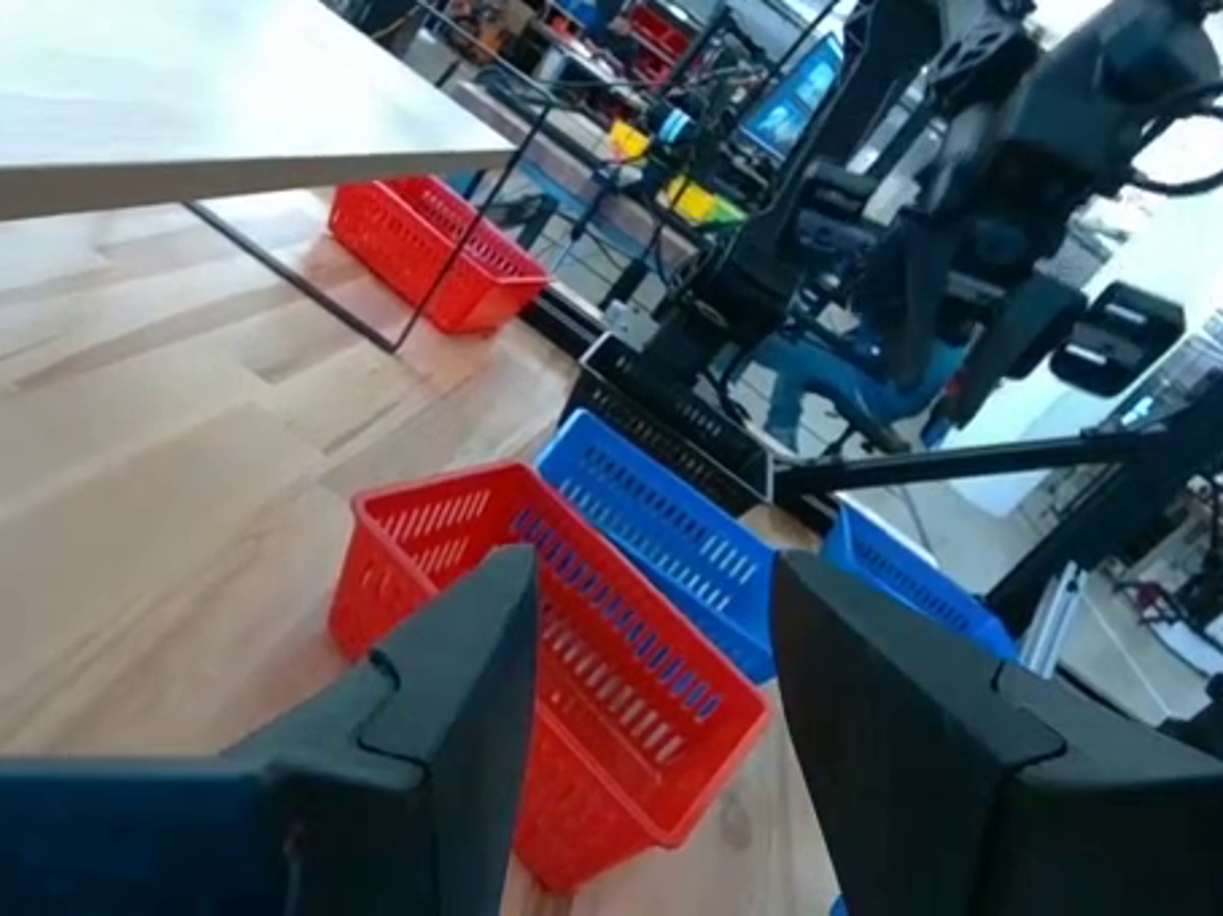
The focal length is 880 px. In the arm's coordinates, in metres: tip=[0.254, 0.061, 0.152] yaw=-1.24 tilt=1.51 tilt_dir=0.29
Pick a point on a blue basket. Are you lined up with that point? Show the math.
Blue basket: pixel (696, 550)
Going straight down, the gripper lands: below the picture
Gap right in the picture: about 0.156 m
Gap up in the picture: about 0.346 m
Picture right, in the arm's axes = (cos(yaw), sin(yaw)) = (cos(-1.24), sin(-1.24)) = (0.325, -0.946)
Picture up, in the arm's axes = (-sin(yaw), cos(yaw)) = (0.946, 0.325)
Move = gap right * picture right + gap up * picture up = 0.156 * (0.325, -0.946) + 0.346 * (0.946, 0.325) = (0.378, -0.035) m
Target = tip + move = (0.254, 0.061) + (0.378, -0.035) = (0.632, 0.026) m
Length of the move = sqrt(0.378^2 + (-0.035)^2) = 0.380 m
Lined up (within 0.02 m)? 0.380 >= 0.02, so no
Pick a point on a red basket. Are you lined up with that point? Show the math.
Red basket: pixel (647, 726)
Going straight down, the gripper lands: below the picture
Gap right in the picture: about 0.121 m
Gap up in the picture: about 0.193 m
Picture right, in the arm's axes = (cos(yaw), sin(yaw)) = (cos(-1.24), sin(-1.24)) = (0.325, -0.946)
Picture up, in the arm's axes = (-sin(yaw), cos(yaw)) = (0.946, 0.325)
Move = gap right * picture right + gap up * picture up = 0.121 * (0.325, -0.946) + 0.193 * (0.946, 0.325) = (0.222, -0.052) m
Target = tip + move = (0.254, 0.061) + (0.222, -0.052) = (0.476, 0.009) m
Length of the move = sqrt(0.222^2 + (-0.052)^2) = 0.228 m
Lined up (within 0.02 m)? 0.228 >= 0.02, so no
